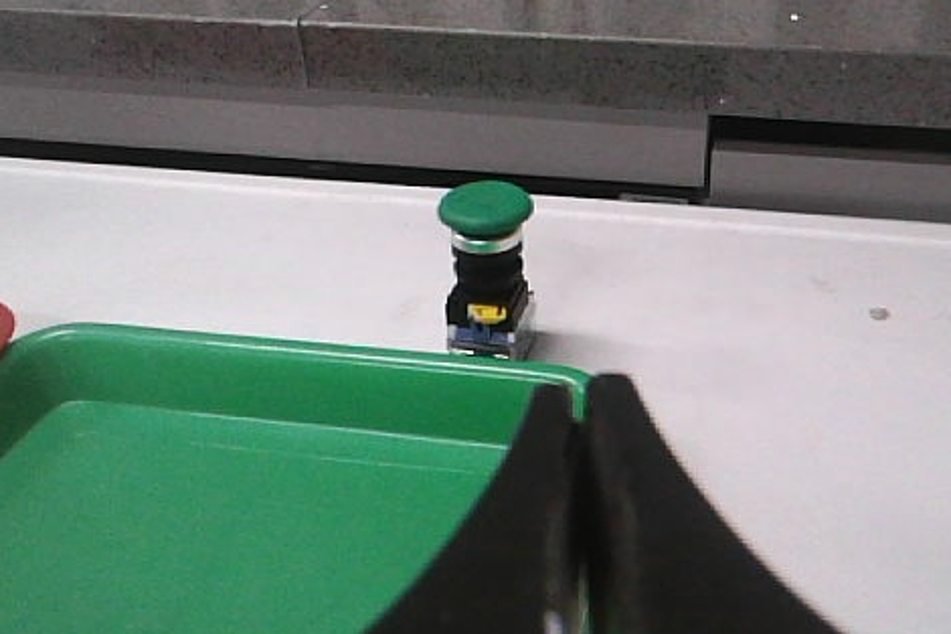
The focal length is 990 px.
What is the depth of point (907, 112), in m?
0.502
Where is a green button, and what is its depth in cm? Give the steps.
Pixel: (486, 207)
Edge pixels: (440, 209), (531, 209)
Span in pixels = 531 - 440 = 91 px
Actual span ≈ 3.6 cm
Depth = focal length * actual span / span in pixels = 990 * 3.6 / 91 = 39.2 cm
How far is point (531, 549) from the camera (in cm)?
7.8
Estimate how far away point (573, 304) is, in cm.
47.2
